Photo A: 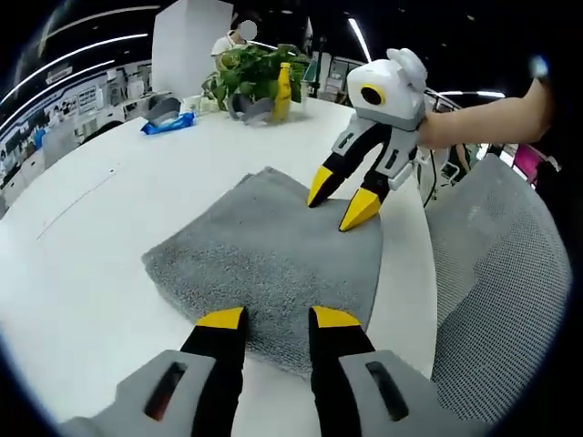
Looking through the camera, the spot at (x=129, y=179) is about 259 millimeters away.
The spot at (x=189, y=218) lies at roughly 210 millimeters from the camera.
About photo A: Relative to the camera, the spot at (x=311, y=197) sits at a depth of 213 millimeters.
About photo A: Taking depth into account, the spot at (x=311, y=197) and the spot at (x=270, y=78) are 512 millimeters apart.
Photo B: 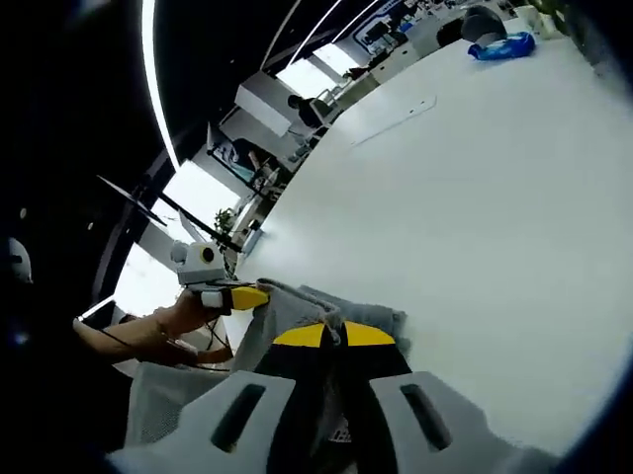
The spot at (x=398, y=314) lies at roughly 152 millimeters from the camera.
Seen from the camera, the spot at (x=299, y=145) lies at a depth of 3413 millimeters.
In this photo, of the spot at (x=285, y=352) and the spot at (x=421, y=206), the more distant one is the spot at (x=421, y=206).
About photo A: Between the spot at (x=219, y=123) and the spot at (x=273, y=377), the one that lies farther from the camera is the spot at (x=219, y=123).
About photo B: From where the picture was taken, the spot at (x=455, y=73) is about 308 millimeters away.
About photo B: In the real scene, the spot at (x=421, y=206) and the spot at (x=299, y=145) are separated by 3570 millimeters, point to point.
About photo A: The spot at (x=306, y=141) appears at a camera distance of 455 millimeters.
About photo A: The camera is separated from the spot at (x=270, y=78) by 487 millimeters.
